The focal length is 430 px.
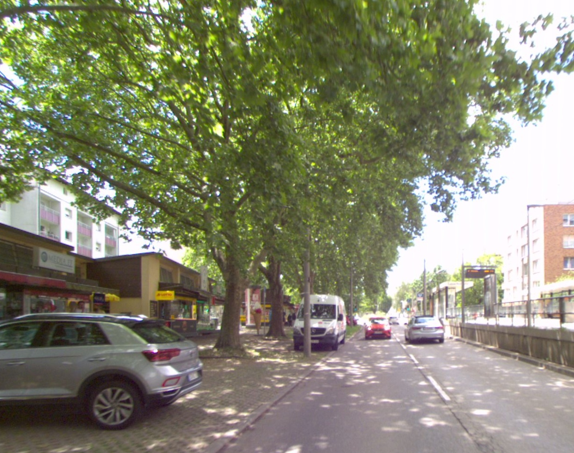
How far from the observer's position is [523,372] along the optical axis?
9.78 m

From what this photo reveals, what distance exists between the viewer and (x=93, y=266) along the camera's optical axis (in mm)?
21011

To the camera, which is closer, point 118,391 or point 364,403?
point 118,391

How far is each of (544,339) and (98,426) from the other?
10654 mm

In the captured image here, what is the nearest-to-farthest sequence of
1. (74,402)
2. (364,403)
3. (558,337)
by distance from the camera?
(74,402) < (364,403) < (558,337)

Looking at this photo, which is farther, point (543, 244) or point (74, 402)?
point (543, 244)

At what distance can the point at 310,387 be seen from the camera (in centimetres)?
972

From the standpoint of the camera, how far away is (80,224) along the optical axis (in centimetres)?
6233

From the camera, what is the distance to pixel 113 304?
20686 millimetres

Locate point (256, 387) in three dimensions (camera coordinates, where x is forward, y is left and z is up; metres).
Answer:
(10.15, 0.71, -3.85)

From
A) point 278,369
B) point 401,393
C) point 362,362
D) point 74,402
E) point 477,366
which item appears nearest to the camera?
point 74,402

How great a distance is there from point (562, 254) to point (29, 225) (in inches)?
2398

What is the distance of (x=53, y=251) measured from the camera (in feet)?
58.1

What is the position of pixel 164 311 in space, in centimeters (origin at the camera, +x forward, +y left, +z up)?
(2422, 624, -466)

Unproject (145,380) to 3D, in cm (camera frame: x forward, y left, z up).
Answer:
(594, 184, -208)

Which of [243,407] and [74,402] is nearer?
[74,402]

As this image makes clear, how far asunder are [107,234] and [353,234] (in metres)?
58.8

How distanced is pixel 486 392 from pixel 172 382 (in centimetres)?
598

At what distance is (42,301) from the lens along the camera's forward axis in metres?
17.6

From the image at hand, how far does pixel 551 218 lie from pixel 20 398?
5697 cm

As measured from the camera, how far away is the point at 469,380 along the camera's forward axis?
30.4 feet

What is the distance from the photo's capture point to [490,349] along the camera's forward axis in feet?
50.8

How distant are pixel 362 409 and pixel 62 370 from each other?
4475mm
